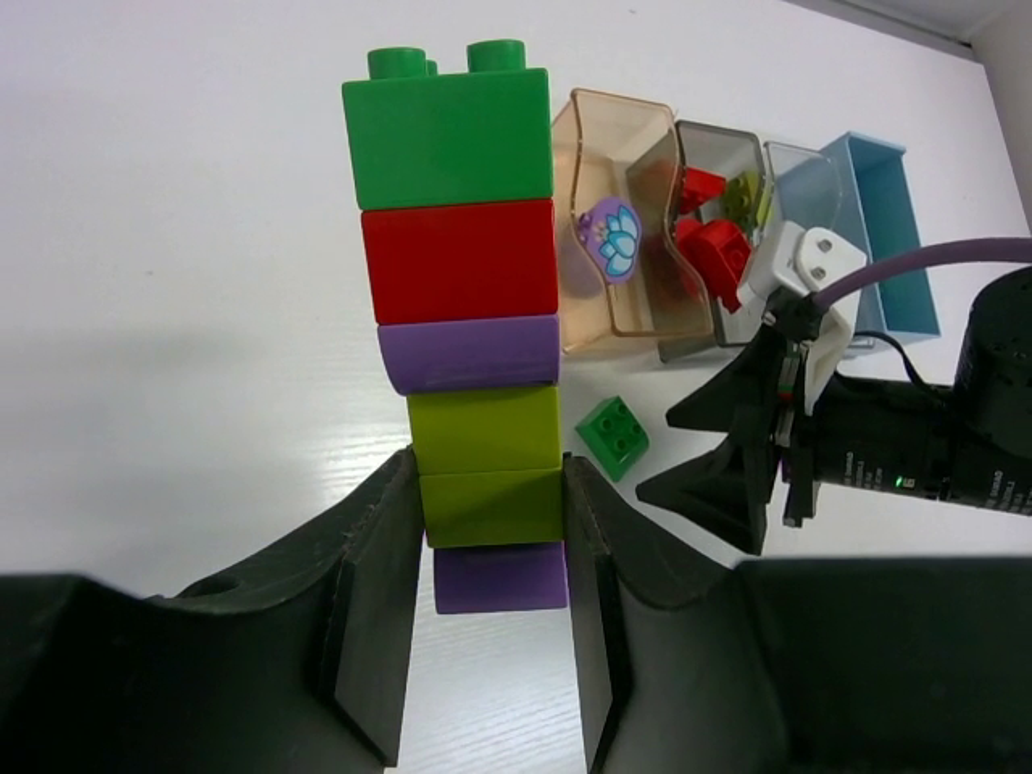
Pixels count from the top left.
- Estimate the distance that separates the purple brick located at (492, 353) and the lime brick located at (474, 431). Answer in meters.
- 0.023 m
